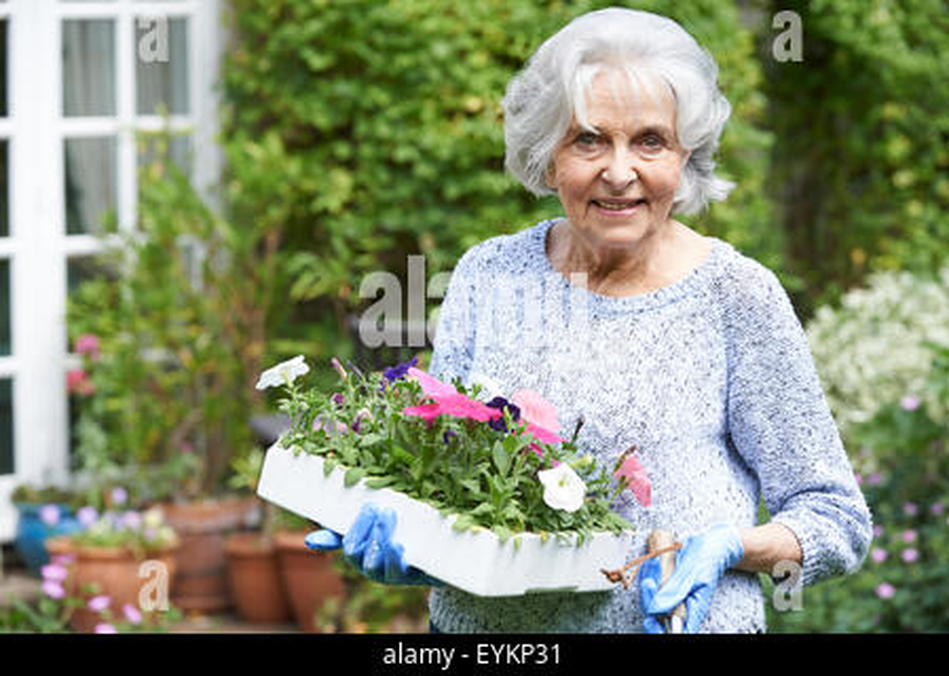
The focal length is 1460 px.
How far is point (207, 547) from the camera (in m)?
4.434
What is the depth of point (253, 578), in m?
4.387
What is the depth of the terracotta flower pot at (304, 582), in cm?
426.2
